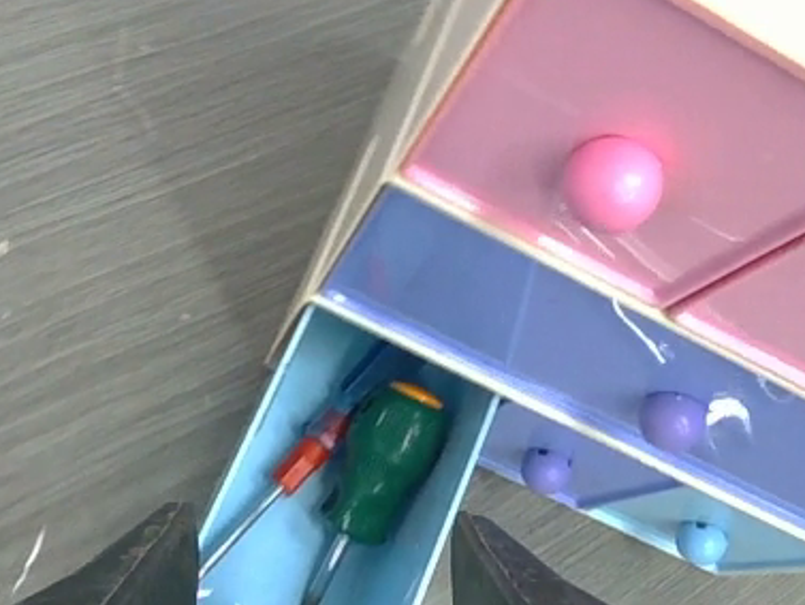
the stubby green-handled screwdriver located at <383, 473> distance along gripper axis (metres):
0.100
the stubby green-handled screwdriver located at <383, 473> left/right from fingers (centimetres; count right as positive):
2.0
